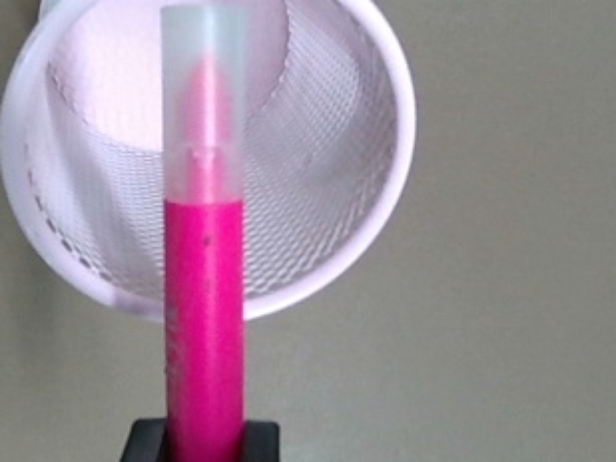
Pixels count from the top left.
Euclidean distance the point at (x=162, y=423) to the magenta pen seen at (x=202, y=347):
0.024 m.
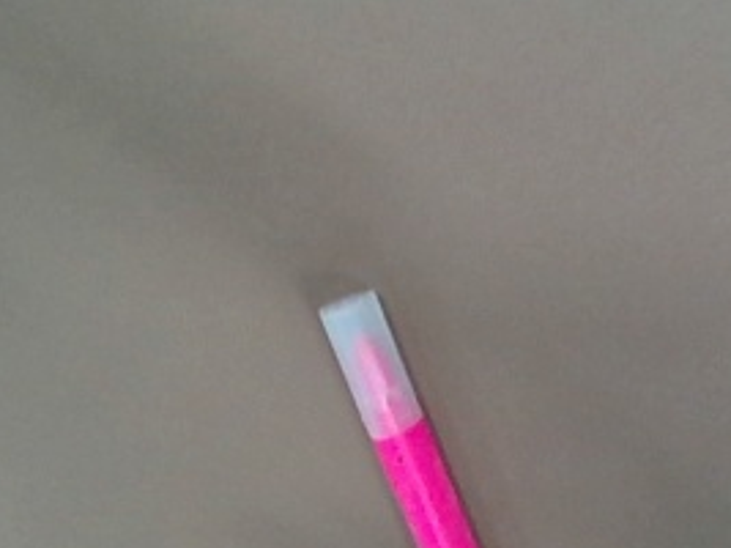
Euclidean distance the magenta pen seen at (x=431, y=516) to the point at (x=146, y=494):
0.082 m.
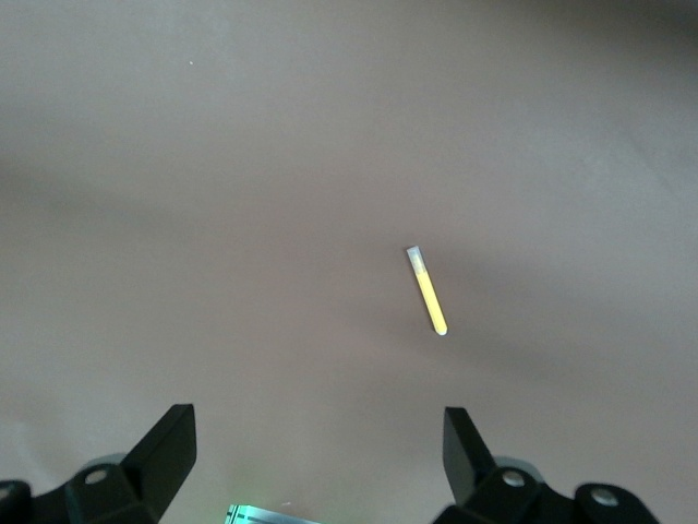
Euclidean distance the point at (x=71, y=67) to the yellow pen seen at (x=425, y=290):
0.510 m.
